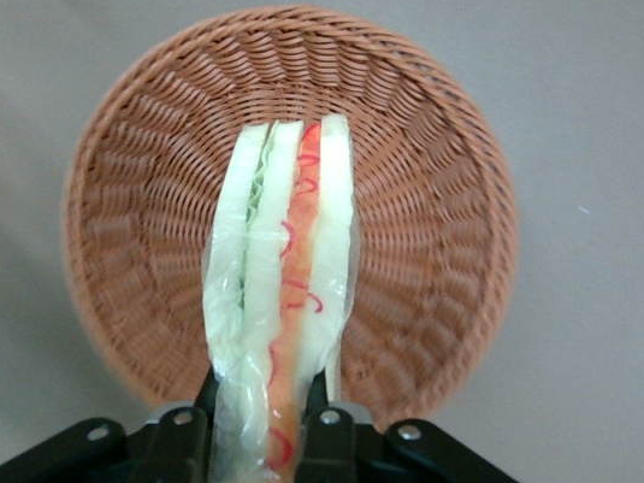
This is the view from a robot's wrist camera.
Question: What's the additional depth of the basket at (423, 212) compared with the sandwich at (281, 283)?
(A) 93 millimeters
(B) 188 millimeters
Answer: (B) 188 millimeters

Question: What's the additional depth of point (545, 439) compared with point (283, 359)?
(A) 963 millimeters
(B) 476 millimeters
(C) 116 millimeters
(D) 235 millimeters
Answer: (D) 235 millimeters

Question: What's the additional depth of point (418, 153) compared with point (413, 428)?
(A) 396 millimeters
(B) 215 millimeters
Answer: (B) 215 millimeters

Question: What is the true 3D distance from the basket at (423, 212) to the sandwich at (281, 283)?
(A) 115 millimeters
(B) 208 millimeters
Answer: (B) 208 millimeters

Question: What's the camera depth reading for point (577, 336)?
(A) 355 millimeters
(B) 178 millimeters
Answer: (A) 355 millimeters

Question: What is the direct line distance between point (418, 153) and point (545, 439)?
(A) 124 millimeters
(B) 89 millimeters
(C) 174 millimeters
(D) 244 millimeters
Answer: (D) 244 millimeters

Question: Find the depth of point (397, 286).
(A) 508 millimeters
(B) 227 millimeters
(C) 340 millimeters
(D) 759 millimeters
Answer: (C) 340 millimeters

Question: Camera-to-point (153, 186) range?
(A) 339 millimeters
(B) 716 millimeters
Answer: (A) 339 millimeters

